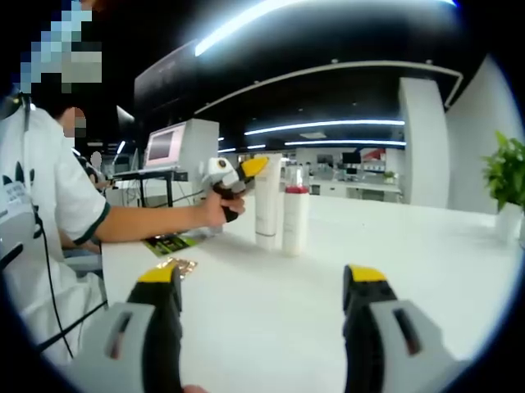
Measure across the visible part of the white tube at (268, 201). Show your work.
Actual span ≈ 3.8 cm
Opposite edges: (256, 201), (276, 202)
Span in the image = √((276 - 256)² + (202 - 201)²) = 20 px
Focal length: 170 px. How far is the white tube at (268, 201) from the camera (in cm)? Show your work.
Distance = focal length · actual span / span in the image = 170 · 3.8 / 20 = 32.3 cm
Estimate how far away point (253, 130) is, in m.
5.25
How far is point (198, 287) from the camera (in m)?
0.20
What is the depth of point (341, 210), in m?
0.69
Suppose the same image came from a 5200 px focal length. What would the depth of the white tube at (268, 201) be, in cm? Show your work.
Distance = focal length · actual span / span in the image = 5200 · 3.8 / 20 = 988.0 cm
